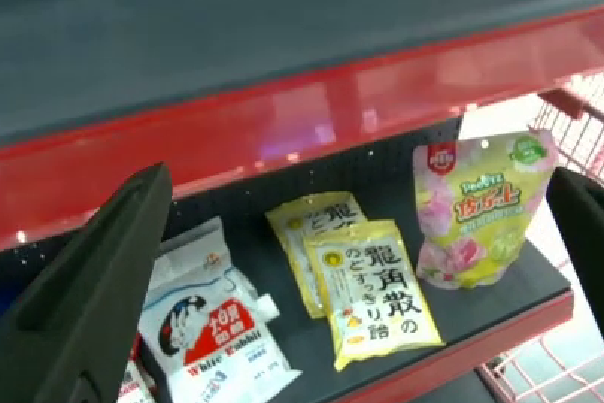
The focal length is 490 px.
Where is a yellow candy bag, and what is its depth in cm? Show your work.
Pixel: (375, 302)
Edge pixels: (324, 302), (414, 280)
Span in pixels = √((414 − 324)² + (302 − 280)²) = 93 px
True span ≈ 11.9 cm
Depth = focal length × true span / span in pixels = 490 × 11.9 / 93 = 62.7 cm
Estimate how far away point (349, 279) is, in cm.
61.9
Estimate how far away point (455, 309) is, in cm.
62.5
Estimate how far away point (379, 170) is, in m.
0.771
